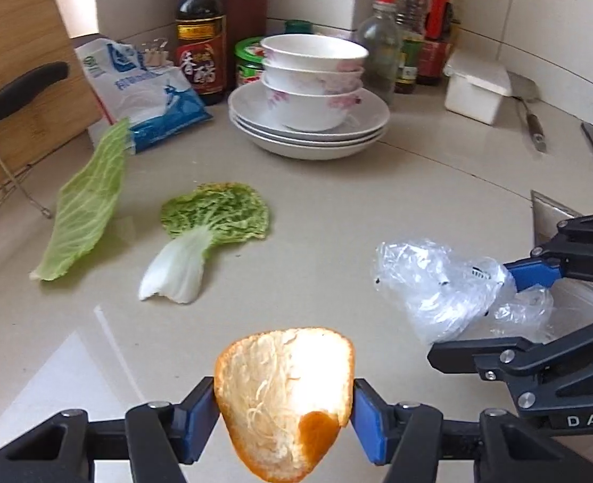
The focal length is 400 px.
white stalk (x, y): x=205, y=233
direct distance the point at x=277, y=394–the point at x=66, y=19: 56.7 cm
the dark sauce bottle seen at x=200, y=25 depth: 44.9 cm
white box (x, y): x=477, y=89
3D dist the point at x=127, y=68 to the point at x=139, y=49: 3.6 cm
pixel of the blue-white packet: x=152, y=89
